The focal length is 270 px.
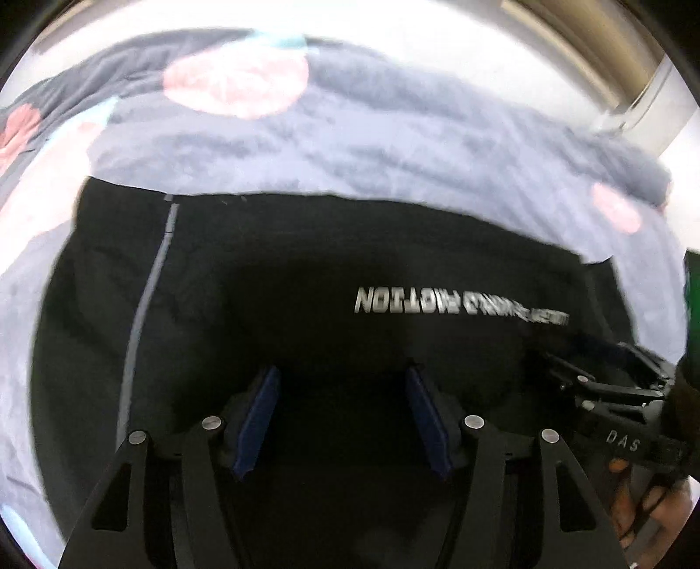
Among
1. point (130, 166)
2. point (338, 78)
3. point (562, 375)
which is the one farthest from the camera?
point (338, 78)

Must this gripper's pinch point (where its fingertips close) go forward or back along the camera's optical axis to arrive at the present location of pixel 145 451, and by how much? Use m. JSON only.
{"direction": "back", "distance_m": 0.077}

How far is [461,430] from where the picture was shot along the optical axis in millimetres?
73

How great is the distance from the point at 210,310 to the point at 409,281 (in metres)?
0.114

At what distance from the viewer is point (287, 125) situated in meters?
0.216

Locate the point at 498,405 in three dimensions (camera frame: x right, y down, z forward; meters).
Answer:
(0.090, 0.065, 0.133)

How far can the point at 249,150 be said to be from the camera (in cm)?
19.5

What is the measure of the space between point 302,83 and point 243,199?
0.191m

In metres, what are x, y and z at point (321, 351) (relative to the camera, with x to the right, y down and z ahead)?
(-0.012, 0.027, 0.133)

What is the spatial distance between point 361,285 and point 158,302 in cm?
12.1

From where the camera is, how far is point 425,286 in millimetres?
154

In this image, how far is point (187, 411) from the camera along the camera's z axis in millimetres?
110

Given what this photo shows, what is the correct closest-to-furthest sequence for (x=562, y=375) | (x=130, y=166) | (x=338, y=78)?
(x=562, y=375) < (x=130, y=166) < (x=338, y=78)

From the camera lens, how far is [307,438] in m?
0.111

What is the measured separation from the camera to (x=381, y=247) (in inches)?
6.35

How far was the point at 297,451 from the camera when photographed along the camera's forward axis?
0.106 m

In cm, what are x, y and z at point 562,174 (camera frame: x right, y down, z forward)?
(33.7, -19.0, 28.9)

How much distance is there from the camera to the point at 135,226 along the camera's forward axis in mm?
148

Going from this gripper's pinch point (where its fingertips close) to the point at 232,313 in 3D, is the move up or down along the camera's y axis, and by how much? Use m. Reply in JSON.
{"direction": "up", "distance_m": 0.026}

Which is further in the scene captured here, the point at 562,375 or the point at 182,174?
the point at 182,174

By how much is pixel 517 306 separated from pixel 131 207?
0.296 meters

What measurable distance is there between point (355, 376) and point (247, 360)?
0.055m

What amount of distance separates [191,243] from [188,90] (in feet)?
0.741

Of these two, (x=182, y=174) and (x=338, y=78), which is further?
(x=338, y=78)

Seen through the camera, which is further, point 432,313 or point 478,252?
point 478,252

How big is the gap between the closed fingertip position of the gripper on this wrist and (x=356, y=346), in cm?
1.2

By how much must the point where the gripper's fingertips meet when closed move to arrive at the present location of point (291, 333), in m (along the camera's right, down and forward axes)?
(-0.028, -0.016, 0.004)
